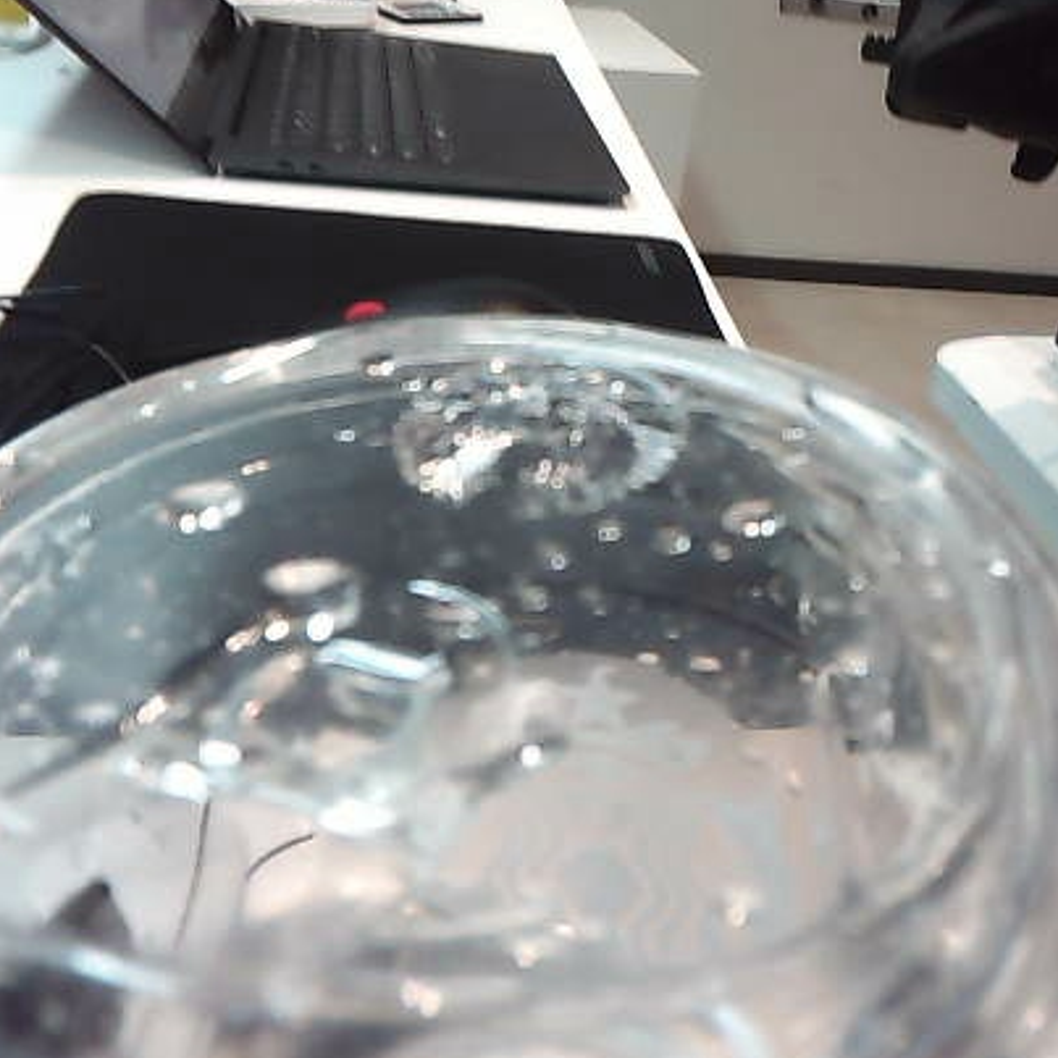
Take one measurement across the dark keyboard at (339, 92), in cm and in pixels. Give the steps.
Real size ~ 11.1 cm
Opposite edges: (260, 87), (448, 101)
Size in pixels = sqrt((448 - 260)**2 + (101 - 87)**2) = 189 px
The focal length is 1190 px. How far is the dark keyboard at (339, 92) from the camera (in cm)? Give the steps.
Distance from the camera = focal length * real size / size in pixels = 1190 * 11.1 / 189 = 69.9 cm
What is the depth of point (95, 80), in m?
0.710
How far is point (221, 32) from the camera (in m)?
0.770
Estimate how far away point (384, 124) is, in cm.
67.2
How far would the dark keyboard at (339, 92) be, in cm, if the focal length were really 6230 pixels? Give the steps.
Distance from the camera = focal length * real size / size in pixels = 6230 * 11.1 / 189 = 365.9 cm
